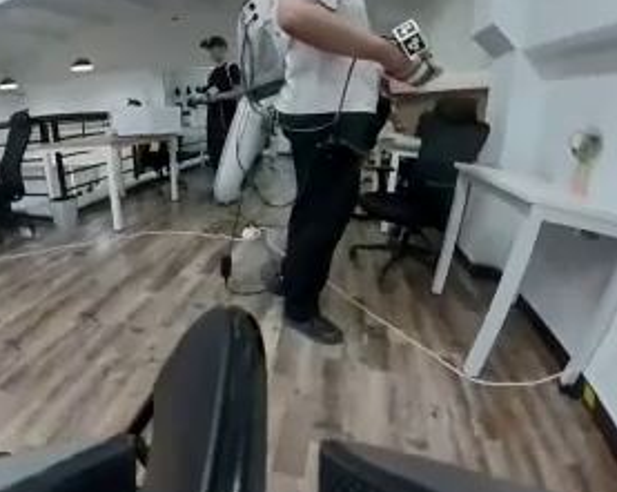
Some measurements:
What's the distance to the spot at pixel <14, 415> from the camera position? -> 79 centimeters.
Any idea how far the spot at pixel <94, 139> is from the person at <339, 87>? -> 260 centimeters.
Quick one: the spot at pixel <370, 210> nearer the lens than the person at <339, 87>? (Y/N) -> N.
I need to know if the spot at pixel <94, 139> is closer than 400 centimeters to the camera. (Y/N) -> Y.
